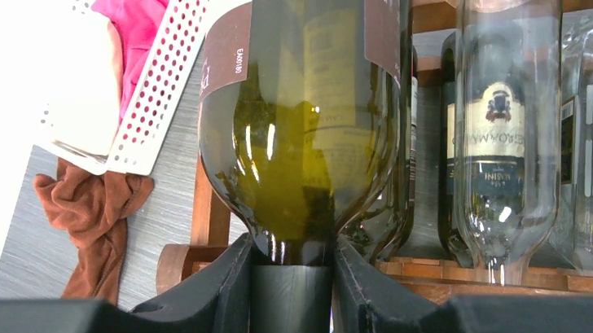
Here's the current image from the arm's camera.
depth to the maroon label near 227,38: 11.7 centimeters
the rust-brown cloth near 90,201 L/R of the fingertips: Left
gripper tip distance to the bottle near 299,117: 6.0 centimeters
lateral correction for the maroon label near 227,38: 2.1 centimeters left
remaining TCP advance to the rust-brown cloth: 22.9 centimeters
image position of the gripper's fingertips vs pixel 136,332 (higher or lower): Higher
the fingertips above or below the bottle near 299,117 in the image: Below
